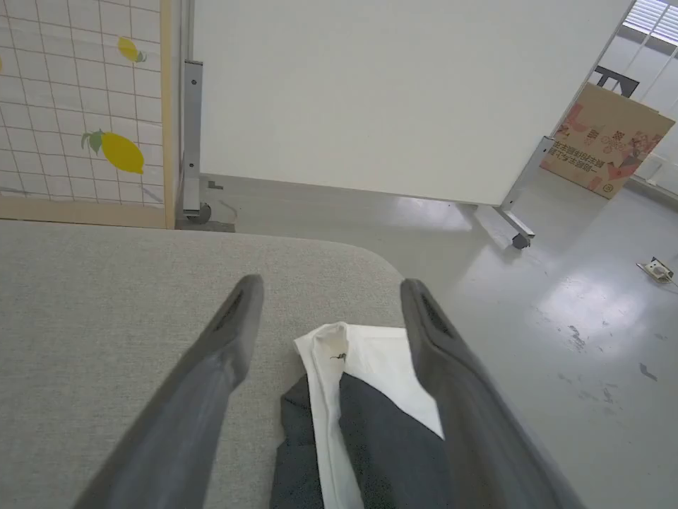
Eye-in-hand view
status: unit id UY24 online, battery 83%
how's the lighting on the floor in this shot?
it's bright enough to leave shiny glare patches on the floor.
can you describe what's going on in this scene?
two dark gripper fingers reach over a grey surface toward a piece of folded black and white fabric. behind it there's a big white board on wheels and a panel with a lemon print on a grid. a cardboard box sits on the shiny grey floor off to the right.
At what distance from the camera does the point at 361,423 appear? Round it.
0.22 m
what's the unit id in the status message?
it's UY24
